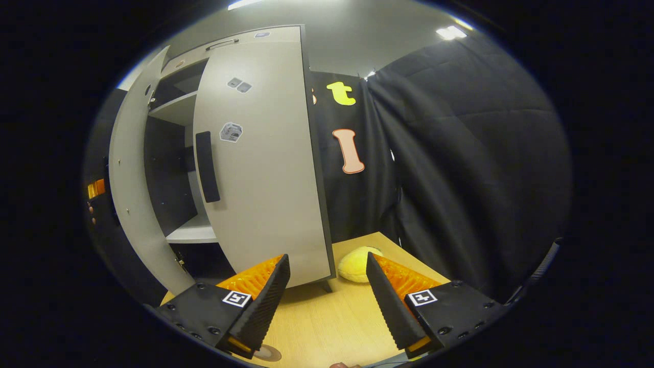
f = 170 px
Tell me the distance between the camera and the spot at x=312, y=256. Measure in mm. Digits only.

386

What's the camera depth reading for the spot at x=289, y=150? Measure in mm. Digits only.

327

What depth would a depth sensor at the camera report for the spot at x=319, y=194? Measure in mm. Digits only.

365

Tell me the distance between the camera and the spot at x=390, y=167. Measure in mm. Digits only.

985

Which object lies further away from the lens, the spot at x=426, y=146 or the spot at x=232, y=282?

spot at x=426, y=146

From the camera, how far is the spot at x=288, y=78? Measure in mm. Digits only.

293

